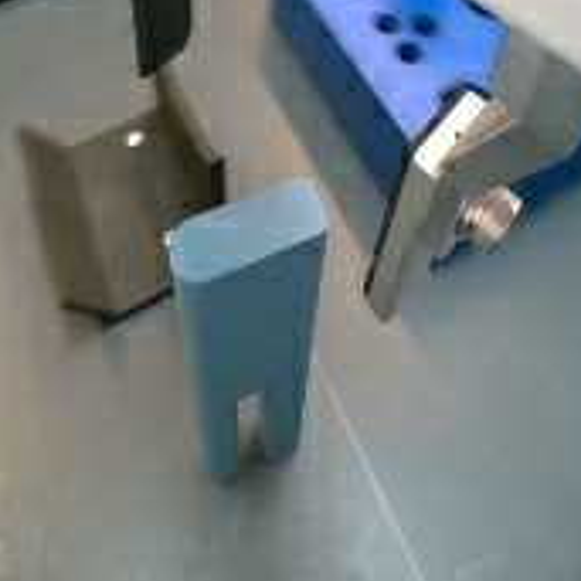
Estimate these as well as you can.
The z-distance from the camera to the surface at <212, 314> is 178 mm.
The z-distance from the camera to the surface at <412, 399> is 318 mm.
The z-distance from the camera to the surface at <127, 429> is 298 mm.
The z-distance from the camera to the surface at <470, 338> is 337 mm.
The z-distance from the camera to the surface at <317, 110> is 411 mm.
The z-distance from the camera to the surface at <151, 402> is 306 mm.
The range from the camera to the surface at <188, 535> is 278 mm.
